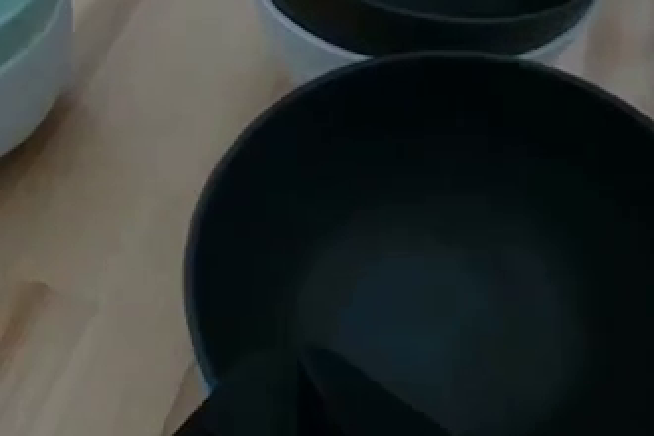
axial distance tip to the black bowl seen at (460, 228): 0.129 metres
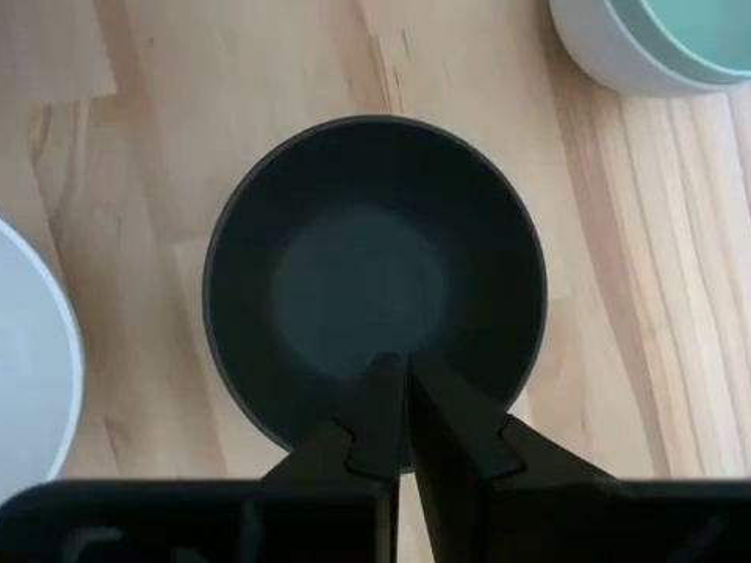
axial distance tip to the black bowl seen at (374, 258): 0.160 metres
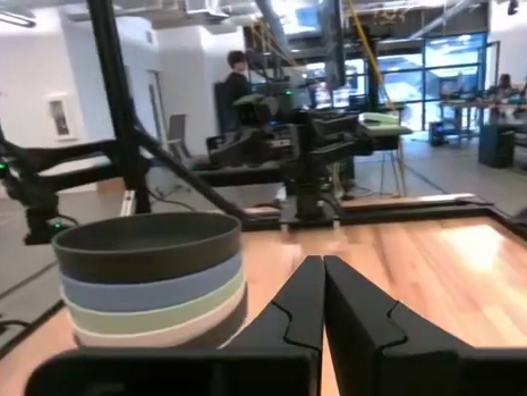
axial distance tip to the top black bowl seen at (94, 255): 0.121 metres
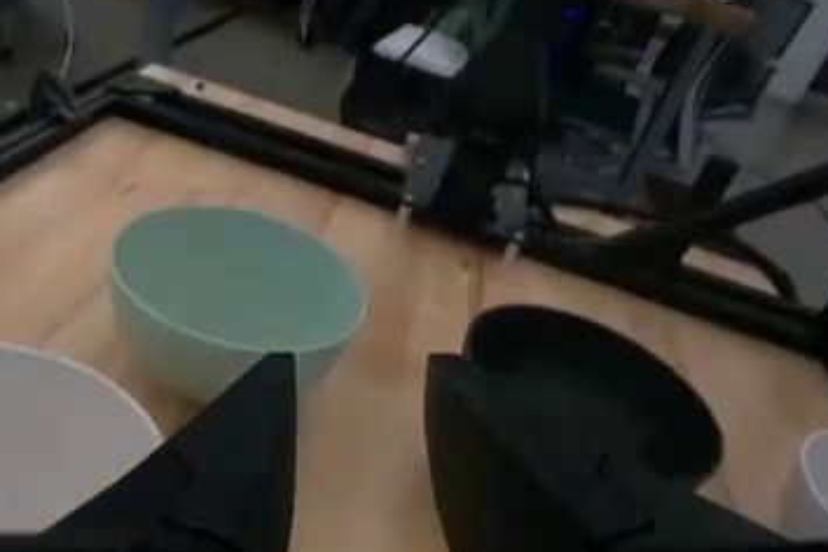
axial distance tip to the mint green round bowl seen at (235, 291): 0.362 metres
